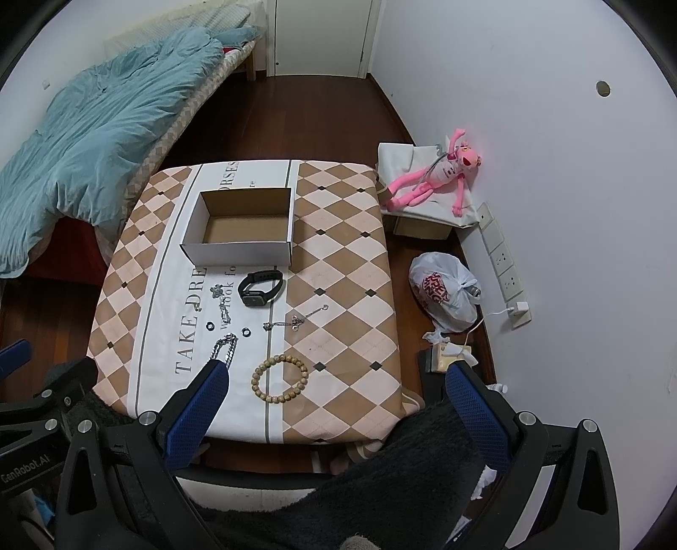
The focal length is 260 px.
The camera sees the black smartwatch near column 259, row 288 at a depth of 40.9 centimeters.
Looking through the camera, the pink plush toy near column 436, row 178 is about 86.6 centimeters away.
The table near column 346, row 270 is at a depth of 44.0 centimeters.
Comparing how far the spot at column 218, row 176 and the empty white cardboard box near column 237, row 251 are from the camera, the nearer is the empty white cardboard box near column 237, row 251.
In this photo, of the spot at column 366, row 275 and the power strip near column 504, row 262, the more distant one is the power strip near column 504, row 262.
As the crow flies, the power strip near column 504, row 262 to the pink plush toy near column 436, row 178 is 39.7 centimeters.
The camera's distance to the plastic bag near column 445, row 291 comes out to 74.3 centimeters.
